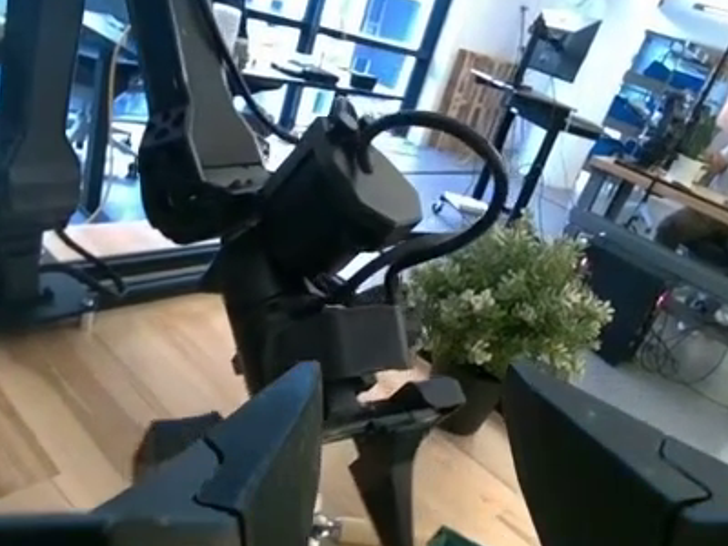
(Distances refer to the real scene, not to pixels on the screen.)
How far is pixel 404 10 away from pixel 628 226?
310.2cm

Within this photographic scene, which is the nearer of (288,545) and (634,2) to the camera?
(288,545)

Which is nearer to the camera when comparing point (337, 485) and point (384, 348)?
point (384, 348)

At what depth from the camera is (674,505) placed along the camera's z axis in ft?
0.192

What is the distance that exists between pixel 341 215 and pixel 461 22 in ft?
18.894

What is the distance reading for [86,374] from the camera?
0.508 meters

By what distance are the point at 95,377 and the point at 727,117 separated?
386.2 centimetres

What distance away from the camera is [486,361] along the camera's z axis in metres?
0.500

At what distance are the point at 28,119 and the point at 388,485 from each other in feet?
1.256

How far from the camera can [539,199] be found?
3922 millimetres

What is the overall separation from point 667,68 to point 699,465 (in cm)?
501.3

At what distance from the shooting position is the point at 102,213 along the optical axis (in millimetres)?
2624

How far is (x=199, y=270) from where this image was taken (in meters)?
0.705

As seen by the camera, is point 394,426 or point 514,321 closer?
point 394,426

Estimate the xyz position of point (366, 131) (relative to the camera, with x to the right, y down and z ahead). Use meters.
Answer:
(0.002, -0.075, 0.316)

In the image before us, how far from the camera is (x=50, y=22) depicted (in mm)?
427

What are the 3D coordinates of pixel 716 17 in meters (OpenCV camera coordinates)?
(2.662, -1.933, 4.416)

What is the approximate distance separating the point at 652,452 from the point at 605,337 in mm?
2981

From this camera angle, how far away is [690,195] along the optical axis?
8.810 ft

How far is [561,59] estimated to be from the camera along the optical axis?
137.86 inches

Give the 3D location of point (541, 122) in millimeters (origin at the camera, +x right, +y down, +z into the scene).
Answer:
(1029, -869, 3412)

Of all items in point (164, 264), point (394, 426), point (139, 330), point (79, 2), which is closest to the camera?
point (394, 426)

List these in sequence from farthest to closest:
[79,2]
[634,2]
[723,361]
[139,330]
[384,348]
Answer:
[634,2], [723,361], [139,330], [79,2], [384,348]
